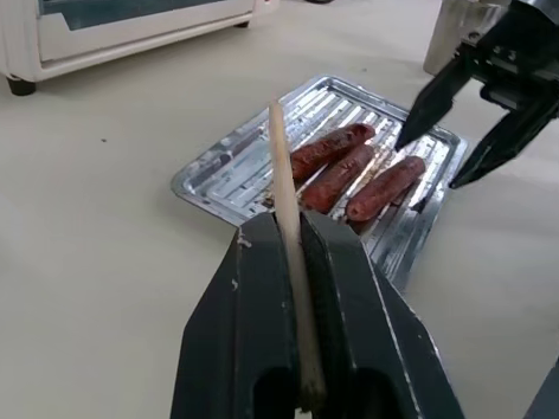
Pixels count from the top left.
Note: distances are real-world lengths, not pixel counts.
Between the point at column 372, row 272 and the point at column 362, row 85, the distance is forty-one centimetres.
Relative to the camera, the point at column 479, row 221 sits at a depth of thirty-one centimetres.
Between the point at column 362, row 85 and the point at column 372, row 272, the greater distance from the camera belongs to the point at column 362, row 85.
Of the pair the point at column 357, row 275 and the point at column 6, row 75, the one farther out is the point at column 6, row 75.
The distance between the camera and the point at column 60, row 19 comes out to thirty-one centimetres.
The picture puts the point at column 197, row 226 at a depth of twenty-five centimetres.
